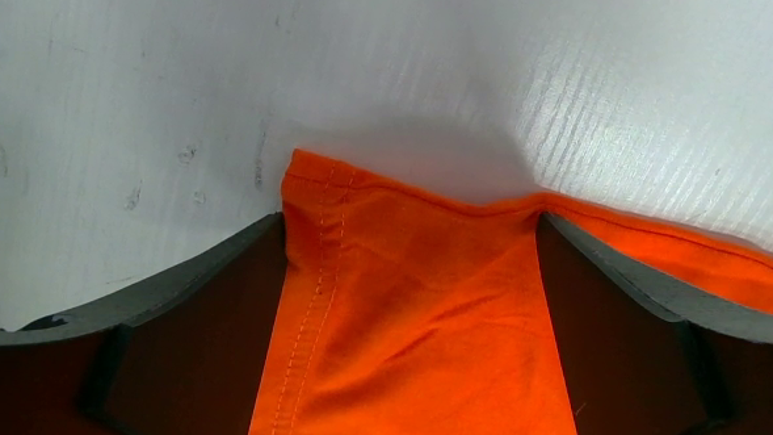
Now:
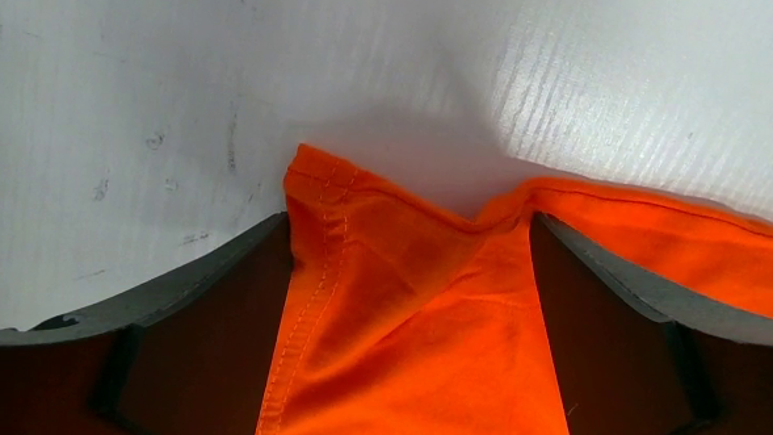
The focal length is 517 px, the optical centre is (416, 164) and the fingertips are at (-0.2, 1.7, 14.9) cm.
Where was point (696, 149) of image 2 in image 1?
[723, 185]
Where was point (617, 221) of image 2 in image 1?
[641, 252]
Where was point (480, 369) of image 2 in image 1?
[495, 395]
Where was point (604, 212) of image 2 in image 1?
[627, 241]
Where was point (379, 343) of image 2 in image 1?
[392, 359]
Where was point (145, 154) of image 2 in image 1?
[176, 167]
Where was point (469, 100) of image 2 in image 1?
[494, 128]
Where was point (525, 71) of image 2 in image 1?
[551, 101]
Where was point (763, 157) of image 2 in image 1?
out of view
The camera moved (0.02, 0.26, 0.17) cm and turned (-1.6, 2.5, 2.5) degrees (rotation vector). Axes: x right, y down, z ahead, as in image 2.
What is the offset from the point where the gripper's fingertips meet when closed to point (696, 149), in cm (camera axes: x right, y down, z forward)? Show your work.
Match in image 1: (723, 185)
Lens distortion: small
Without the rotation = (723, 185) rotated by (1.6, -2.5, -2.5) degrees = (693, 158)
Shift in y = 158 - 149 = 9 px, too small to triangulate
Estimated depth ≈ 15.8 cm
Right of the camera = (x - centre x) · depth / focal length = (696 - 416) · 15.8 / 517 = 8.6 cm
Down from the camera = (y - centre y) · depth / focal length = (149 - 164) · 15.8 / 517 = -0.5 cm
Offset = (right, down, depth) - fingertips = (8.6, -0.5, 15.8) - (-0.2, 1.7, 14.9) = (8.8, -2.2, 0.9) cm
If I closed now, would that point be between the fingertips? no
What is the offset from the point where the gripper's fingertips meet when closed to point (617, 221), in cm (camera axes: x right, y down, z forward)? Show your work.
Match in image 1: (641, 252)
Lens distortion: small
Without the rotation = (641, 252) rotated by (1.6, -2.5, -2.5) degrees = (617, 227)
Shift in y = 227 - 221 = 6 px, too small to triangulate
Estimated depth ≈ 16.5 cm
Right of the camera = (x - centre x) · depth / focal length = (617 - 416) · 16.5 / 517 = 6.4 cm
Down from the camera = (y - centre y) · depth / focal length = (221 - 164) · 16.5 / 517 = 1.8 cm
Offset = (right, down, depth) - fingertips = (6.4, 1.8, 16.5) - (-0.2, 1.7, 14.9) = (6.6, 0.1, 1.6) cm
If I closed now, would that point be between the fingertips? no
